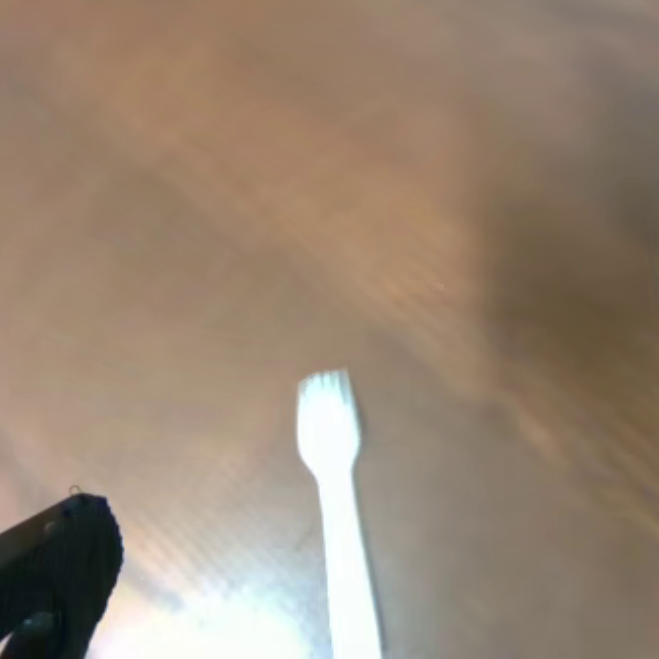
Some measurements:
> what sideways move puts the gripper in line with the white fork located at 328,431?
left by 3.9 cm
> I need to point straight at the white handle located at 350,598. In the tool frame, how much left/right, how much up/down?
left by 2.5 cm, down by 22.0 cm
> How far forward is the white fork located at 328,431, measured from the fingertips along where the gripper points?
approximately 22.6 cm
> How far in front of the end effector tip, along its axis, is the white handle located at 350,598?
approximately 16.7 cm
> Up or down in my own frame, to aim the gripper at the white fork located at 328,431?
down
